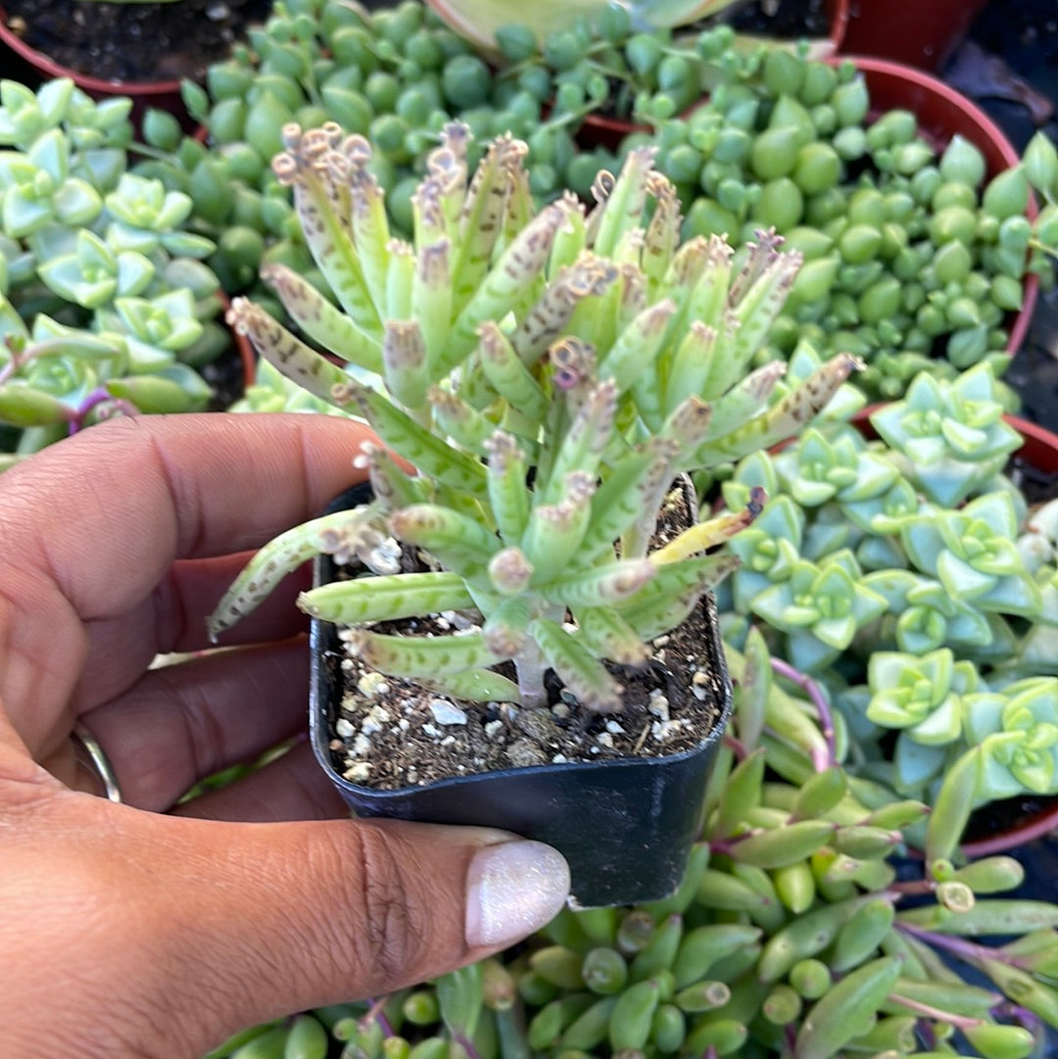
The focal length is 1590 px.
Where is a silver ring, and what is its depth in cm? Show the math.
Position in the image: (95, 760)
Edge pixels: (74, 724), (120, 799)
Apparent span = √((120 − 74)² + (799 − 724)²) = 88 px
Physical span ≈ 1.5 cm
Depth = focal length × physical span / apparent span = 1590 × 1.5 / 88 = 27.1 cm
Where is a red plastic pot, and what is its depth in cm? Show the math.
Position in the image: (939, 128)
Edge pixels: (879, 58), (1034, 306)
Apparent span = √((1034 − 879)² + (306 − 58)²) = 292 px
Physical span ≈ 6.7 cm
Depth = focal length × physical span / apparent span = 1590 × 6.7 / 292 = 36.5 cm
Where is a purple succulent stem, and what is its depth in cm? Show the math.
Position in the image: (815, 702)
Edge pixels: (782, 658), (837, 761)
Apparent span = √((837 − 782)² + (761 − 658)²) = 117 px
Physical span ≈ 2.1 cm
Depth = focal length × physical span / apparent span = 1590 × 2.1 / 117 = 28.5 cm
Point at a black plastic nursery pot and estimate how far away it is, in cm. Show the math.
Position in the image: (551, 800)
Edge pixels: (310, 702), (694, 839)
Apparent span = √((694 − 310)² + (839 − 702)²) = 408 px
Physical span ≈ 5.7 cm
Depth = focal length × physical span / apparent span = 1590 × 5.7 / 408 = 22.2 cm
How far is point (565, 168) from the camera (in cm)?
35.1
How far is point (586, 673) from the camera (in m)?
0.193
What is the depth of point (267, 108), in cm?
35.4
